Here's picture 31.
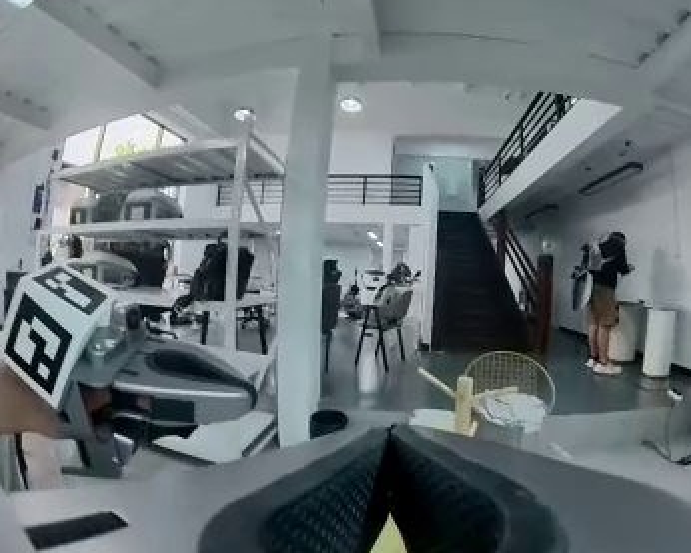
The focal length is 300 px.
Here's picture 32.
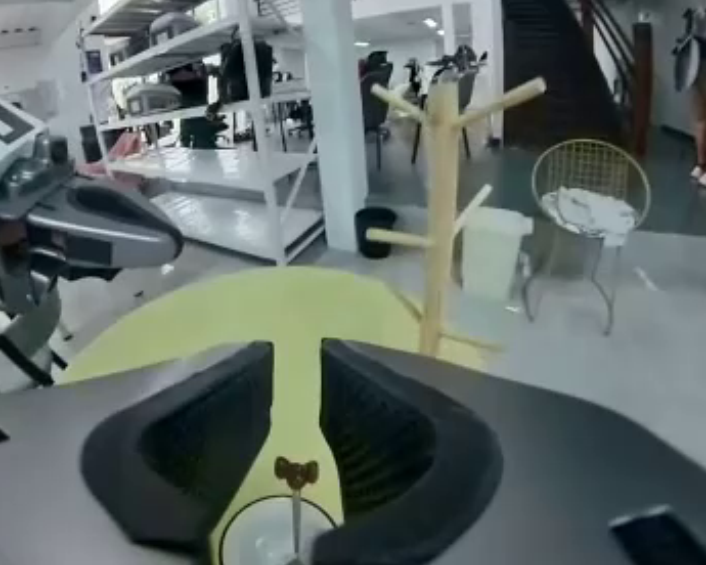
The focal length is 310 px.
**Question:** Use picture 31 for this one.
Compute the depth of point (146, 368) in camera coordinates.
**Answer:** 22 cm

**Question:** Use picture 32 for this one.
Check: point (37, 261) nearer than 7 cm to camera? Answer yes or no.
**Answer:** No

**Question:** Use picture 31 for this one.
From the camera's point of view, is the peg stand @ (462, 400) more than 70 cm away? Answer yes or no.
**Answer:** No

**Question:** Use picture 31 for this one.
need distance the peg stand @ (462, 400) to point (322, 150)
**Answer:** 196 cm

